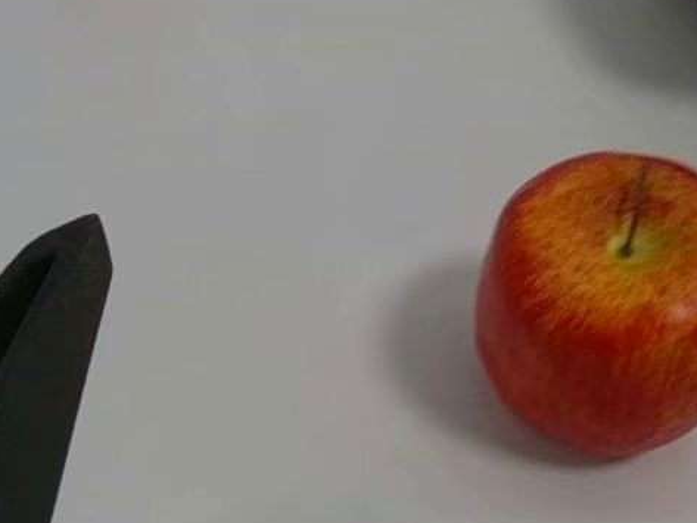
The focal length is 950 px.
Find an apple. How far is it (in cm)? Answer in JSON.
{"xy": [622, 304], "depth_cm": 23.1}
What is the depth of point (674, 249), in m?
0.239
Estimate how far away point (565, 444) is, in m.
0.262
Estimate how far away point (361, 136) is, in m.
0.372
